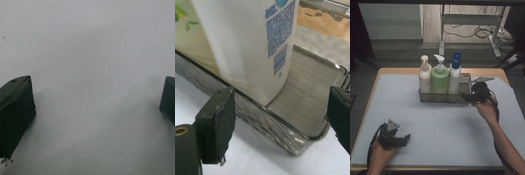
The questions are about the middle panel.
Camera distance of the point at (242, 108)?

6.5 inches or so.

The metal tray at (266, 115) is how far from the camera?

Roughly 5.2 inches.

how far away is the point at (239, 45) from the camera in this shot

It's 4.6 inches away.

the depth at the point at (189, 58)?

6.2 inches.

distance the metal tray at (266, 115) and the point at (186, 62)

They're about 3.8 inches apart.

Of the point at (290, 107) and the point at (186, 62), which sits deeper in the scene?

The point at (290, 107) lies farther out.

Tell me how far into the scene the point at (293, 90) sits, measured from the camera.

8.8 inches, roughly.

Estimate, in the real 3D scene, the distance from the point at (335, 31) to the point at (290, 107).

Roughly 4.5 inches in a straight line.

